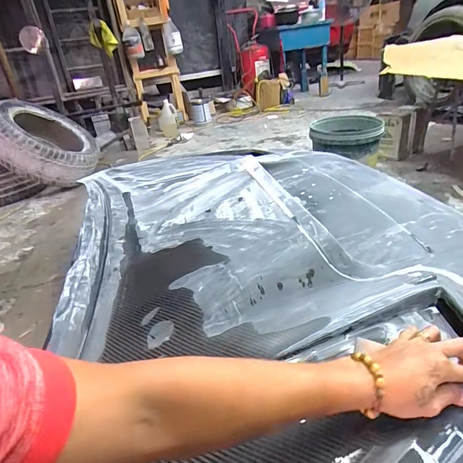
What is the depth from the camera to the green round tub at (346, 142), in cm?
154.6
